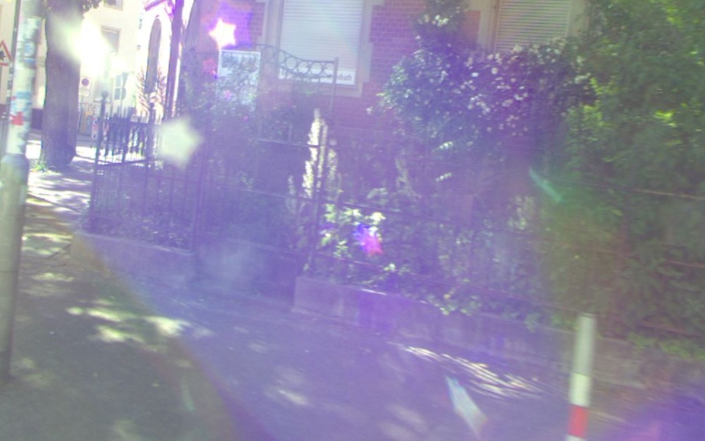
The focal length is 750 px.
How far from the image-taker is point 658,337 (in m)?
5.25

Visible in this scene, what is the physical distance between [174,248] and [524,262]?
2.97 metres

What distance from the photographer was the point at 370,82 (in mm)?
11588

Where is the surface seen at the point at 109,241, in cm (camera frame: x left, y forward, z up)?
(215, 647, -18)

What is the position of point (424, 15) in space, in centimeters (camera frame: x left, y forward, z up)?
(-88, 935, 245)

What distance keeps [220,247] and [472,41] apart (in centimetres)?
648

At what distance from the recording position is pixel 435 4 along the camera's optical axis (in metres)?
9.27

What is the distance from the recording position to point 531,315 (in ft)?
18.0

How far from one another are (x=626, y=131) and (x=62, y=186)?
10.0 meters

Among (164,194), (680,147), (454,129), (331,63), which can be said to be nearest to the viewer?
(680,147)

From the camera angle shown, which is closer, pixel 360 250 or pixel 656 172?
pixel 656 172

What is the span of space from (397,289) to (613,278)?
59.0 inches

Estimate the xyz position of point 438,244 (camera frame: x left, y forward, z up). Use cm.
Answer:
(-69, 634, -18)

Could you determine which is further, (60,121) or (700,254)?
(60,121)

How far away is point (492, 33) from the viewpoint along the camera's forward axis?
1117cm

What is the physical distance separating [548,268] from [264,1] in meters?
7.88

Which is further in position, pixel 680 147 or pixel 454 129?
pixel 454 129

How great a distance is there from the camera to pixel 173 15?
2279 centimetres

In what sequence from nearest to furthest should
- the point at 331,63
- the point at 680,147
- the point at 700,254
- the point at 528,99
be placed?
the point at 700,254 → the point at 680,147 → the point at 528,99 → the point at 331,63

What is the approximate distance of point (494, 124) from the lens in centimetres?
874

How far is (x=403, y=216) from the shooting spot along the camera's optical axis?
21.4ft

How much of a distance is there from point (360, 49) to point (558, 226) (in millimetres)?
6797

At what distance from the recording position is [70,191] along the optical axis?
12.1 meters
